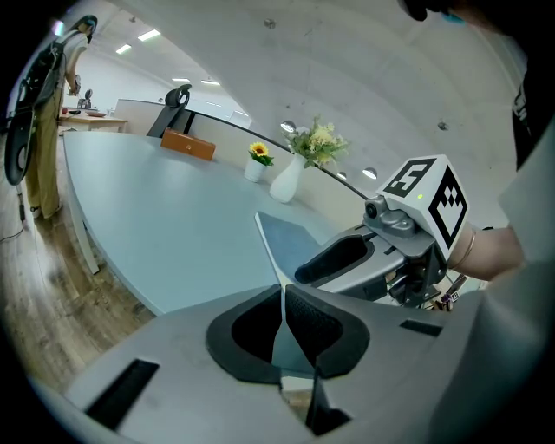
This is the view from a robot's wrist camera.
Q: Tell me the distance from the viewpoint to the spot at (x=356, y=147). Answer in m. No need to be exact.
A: 3.70 meters
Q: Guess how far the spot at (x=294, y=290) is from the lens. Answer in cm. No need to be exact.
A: 9 centimeters
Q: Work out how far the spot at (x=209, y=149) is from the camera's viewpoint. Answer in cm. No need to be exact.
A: 53 centimeters
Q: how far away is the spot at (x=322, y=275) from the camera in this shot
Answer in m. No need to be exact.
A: 0.16 meters
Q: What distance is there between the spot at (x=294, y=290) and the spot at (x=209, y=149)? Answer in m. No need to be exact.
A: 0.68 meters
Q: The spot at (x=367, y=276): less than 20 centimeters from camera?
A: yes
